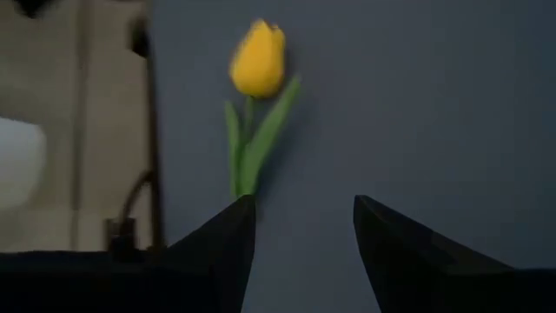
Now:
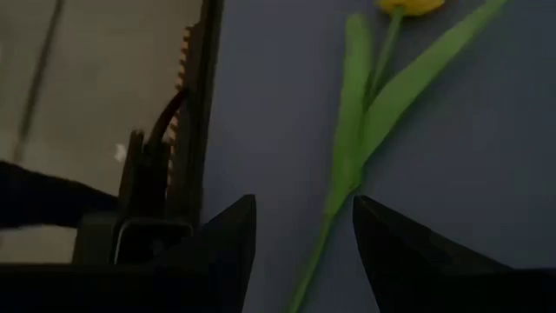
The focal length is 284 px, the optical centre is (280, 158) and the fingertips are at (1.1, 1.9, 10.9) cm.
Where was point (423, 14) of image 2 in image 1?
[269, 97]
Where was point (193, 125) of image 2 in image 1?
[153, 191]
